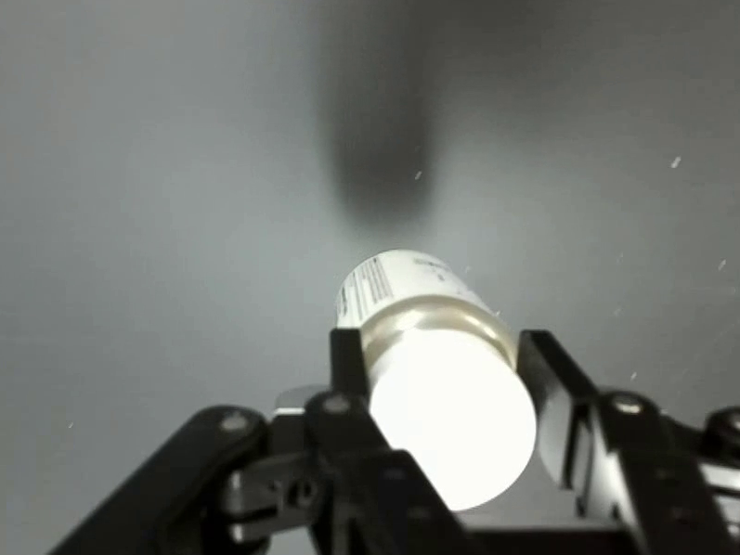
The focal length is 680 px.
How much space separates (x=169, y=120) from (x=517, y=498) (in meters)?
0.285

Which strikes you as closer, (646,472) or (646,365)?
(646,472)

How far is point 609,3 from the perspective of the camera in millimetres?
315

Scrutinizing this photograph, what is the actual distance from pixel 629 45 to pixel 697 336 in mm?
156

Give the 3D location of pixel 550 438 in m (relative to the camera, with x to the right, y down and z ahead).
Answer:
(0.038, 0.035, 0.148)

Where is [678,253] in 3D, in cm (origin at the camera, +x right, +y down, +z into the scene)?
(15.5, -1.2, 35.6)

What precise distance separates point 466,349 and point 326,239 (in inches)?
7.97

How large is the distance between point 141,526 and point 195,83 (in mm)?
268

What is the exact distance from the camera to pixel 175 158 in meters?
0.332

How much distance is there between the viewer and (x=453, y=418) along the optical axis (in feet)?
0.504

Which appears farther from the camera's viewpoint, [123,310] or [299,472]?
[123,310]

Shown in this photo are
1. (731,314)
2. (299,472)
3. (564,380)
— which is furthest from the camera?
(731,314)

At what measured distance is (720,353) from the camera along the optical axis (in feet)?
1.235

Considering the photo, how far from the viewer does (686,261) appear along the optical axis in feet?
1.174

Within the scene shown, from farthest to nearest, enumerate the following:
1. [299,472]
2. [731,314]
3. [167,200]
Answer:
[731,314]
[167,200]
[299,472]

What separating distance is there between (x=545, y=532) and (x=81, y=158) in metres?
0.303

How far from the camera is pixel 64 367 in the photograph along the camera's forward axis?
369 millimetres

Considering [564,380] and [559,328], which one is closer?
[564,380]

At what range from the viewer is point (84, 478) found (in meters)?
0.394

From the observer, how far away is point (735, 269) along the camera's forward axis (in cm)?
36.0

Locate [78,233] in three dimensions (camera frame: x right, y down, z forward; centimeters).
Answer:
(-15.1, -2.3, 34.3)

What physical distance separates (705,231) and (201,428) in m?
0.312

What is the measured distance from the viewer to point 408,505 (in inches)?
3.56
